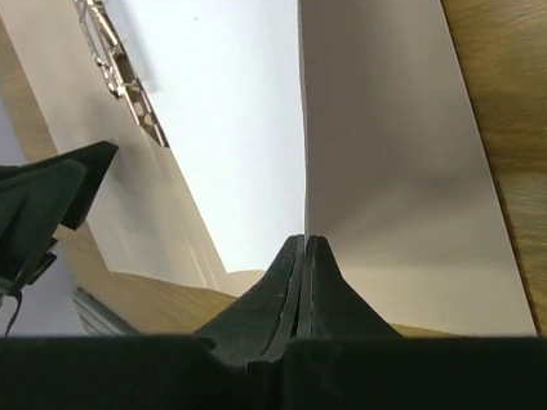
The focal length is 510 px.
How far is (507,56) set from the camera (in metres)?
0.133

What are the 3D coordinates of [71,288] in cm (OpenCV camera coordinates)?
(-30.9, 12.8, 82.4)

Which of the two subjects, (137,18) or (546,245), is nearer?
(546,245)

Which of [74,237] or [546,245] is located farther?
[74,237]

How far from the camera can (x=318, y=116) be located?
0.655ft

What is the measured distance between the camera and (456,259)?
0.575 feet

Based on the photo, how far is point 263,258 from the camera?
0.289m

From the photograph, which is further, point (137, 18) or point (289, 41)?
point (137, 18)

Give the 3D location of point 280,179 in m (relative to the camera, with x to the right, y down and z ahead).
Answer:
(0.004, -0.012, 0.244)

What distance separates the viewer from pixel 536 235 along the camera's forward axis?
5.82 inches

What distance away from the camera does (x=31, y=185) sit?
1.056 ft

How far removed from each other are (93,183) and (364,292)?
0.868 ft

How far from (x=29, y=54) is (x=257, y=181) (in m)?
0.359

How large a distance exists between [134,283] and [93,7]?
285 millimetres

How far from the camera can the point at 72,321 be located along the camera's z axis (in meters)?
0.836

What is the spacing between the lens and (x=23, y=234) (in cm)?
32.6

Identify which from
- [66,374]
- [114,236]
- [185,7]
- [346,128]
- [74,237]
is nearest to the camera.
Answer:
[66,374]

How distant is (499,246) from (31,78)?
1.673ft

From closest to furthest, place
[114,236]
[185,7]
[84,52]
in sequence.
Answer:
[185,7] → [84,52] → [114,236]

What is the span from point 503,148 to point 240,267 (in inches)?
7.88

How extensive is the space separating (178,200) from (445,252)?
216 mm

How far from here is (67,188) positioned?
0.324 meters

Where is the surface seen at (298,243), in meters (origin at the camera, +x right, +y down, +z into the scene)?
(0.007, 0.010, 0.136)
